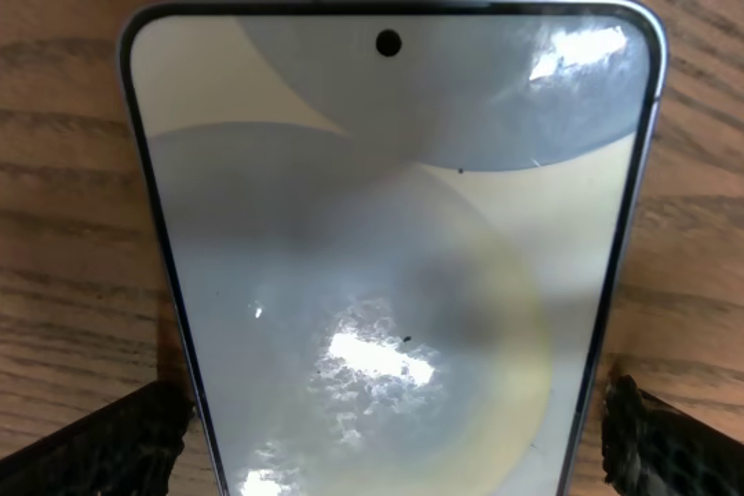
Prompt: In the wrist camera's image, what's the vertical gap between the phone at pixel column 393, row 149 and the gripper's pointing direction? [millimeters]
Response: Up 55mm.

